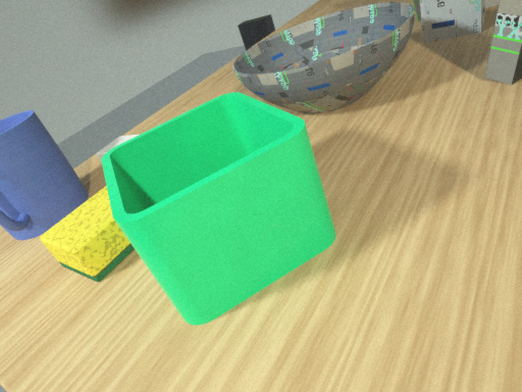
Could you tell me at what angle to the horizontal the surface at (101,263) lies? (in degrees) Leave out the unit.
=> 87
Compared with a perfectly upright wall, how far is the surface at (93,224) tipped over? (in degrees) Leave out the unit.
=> 90
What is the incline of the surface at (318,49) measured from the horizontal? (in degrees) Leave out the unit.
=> 51
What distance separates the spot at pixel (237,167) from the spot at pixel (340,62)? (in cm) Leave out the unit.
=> 19.2
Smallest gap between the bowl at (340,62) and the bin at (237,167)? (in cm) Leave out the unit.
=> 6.5
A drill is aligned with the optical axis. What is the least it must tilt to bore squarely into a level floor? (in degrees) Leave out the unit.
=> 58
